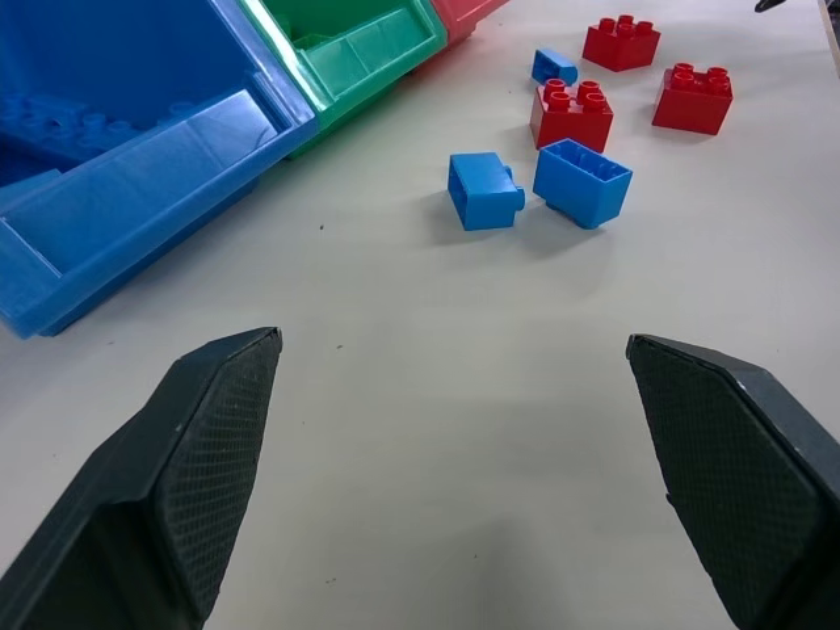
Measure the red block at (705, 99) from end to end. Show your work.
Real size ≈ 3.3 cm
Opposite edges: (660, 92), (730, 103)
Size in the image = √((730 − 660)² + (103 − 92)²) = 71 px
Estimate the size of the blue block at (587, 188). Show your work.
Real size ≈ 3.6 cm
Opposite edges: (537, 161), (621, 207)
Size in the image = √((621 − 537)² + (207 − 161)²) = 96 px
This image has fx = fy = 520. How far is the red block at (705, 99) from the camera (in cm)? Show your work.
Depth = focal length × real size / size in the image = 520 × 3.3 / 71 = 24.2 cm
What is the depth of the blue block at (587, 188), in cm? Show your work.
Depth = focal length × real size / size in the image = 520 × 3.6 / 96 = 19.5 cm
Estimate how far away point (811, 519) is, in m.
0.06
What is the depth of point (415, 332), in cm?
16.0
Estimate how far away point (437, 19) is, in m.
0.27
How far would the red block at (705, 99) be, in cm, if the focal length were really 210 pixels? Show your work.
Depth = focal length × real size / size in the image = 210 × 3.3 / 71 = 9.8 cm
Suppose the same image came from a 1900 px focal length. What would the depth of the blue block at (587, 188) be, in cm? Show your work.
Depth = focal length × real size / size in the image = 1900 × 3.6 / 96 = 71.2 cm
